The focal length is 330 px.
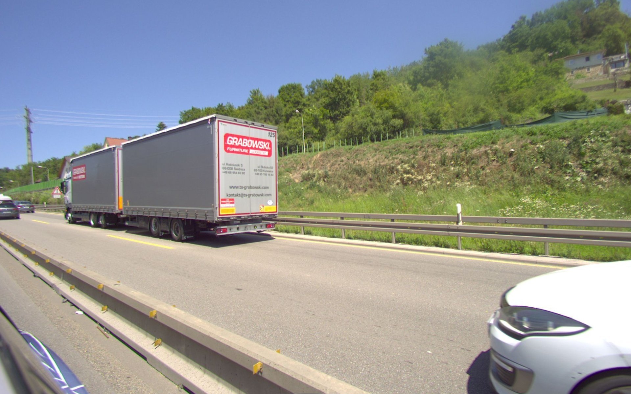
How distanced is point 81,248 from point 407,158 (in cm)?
2103

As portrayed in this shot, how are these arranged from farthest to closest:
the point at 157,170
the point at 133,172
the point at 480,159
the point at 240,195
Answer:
the point at 480,159 > the point at 133,172 > the point at 157,170 > the point at 240,195

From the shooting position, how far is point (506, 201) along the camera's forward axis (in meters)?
16.4

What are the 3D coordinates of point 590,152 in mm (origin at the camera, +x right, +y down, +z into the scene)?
(15573, -2335, 18227)

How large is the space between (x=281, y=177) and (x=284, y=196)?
60 centimetres

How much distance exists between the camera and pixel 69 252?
9.71 m

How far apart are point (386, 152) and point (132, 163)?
1925 cm

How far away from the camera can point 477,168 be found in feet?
68.5

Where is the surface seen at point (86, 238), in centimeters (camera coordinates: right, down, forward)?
(-911, 170, 1331)

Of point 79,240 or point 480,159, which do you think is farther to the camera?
point 480,159

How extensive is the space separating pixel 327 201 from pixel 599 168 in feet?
51.2

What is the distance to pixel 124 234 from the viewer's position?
48.2 ft

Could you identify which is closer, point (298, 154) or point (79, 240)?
point (298, 154)

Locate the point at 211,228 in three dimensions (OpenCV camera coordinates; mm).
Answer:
(-3334, 1048, 11032)

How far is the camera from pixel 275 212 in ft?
33.1

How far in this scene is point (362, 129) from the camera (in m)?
42.5

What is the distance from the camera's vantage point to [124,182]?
14716mm

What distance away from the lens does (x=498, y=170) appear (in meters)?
20.3

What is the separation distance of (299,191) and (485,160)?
52.6ft

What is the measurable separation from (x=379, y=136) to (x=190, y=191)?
115 feet

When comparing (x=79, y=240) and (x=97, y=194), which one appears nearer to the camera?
(x=79, y=240)

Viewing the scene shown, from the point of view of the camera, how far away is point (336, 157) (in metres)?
29.7

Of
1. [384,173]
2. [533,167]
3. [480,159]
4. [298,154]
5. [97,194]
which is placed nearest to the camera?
[298,154]
